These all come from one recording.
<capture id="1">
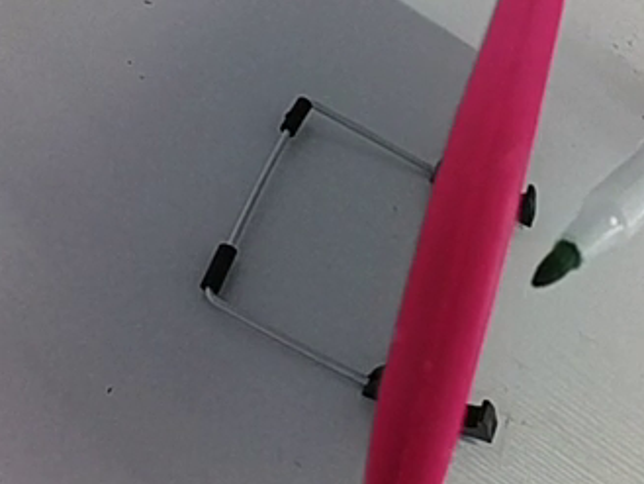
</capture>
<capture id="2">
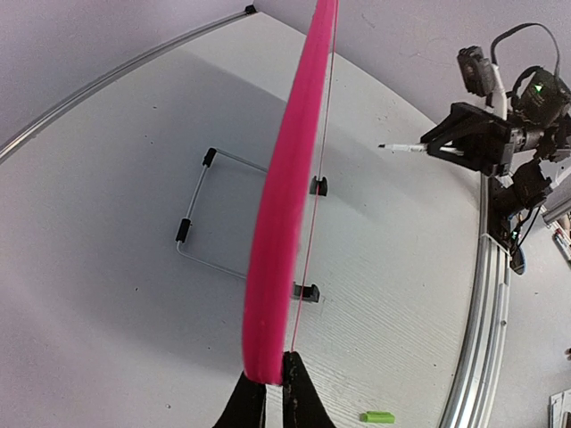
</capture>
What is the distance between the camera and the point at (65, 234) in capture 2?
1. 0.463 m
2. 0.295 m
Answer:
2
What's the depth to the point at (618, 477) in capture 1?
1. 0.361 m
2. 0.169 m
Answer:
1
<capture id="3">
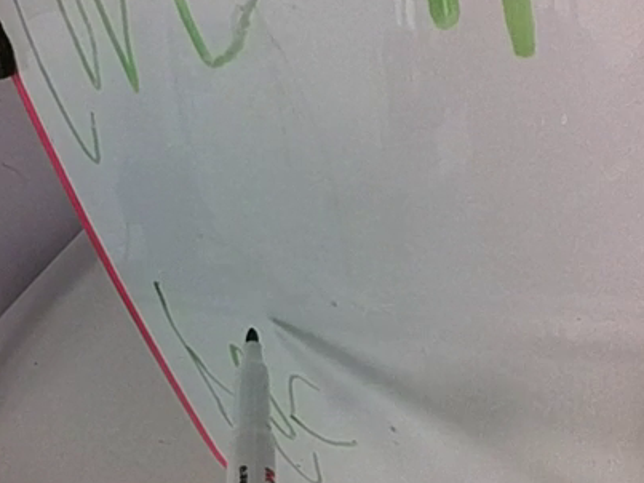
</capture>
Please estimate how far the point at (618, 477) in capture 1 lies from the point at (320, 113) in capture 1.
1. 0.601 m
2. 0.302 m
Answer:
2
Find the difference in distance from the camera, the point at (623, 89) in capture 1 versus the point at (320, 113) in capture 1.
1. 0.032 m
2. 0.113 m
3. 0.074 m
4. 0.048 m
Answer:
2
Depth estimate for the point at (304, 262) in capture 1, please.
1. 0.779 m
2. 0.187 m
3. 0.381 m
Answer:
3
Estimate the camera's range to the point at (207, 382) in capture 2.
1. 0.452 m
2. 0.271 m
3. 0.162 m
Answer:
2
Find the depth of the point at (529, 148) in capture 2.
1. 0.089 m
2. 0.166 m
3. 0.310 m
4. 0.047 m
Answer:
3
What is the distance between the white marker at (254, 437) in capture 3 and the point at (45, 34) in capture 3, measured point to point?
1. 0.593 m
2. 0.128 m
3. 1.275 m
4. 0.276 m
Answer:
2
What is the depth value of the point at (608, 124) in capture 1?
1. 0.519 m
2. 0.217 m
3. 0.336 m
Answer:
1
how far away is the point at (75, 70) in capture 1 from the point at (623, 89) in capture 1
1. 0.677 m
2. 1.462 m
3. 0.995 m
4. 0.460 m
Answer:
4
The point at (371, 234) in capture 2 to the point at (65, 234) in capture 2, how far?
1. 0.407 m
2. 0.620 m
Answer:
1
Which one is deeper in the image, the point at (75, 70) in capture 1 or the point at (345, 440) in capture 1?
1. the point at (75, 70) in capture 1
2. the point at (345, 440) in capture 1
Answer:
1
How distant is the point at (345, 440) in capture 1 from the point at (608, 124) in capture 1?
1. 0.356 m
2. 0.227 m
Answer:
1
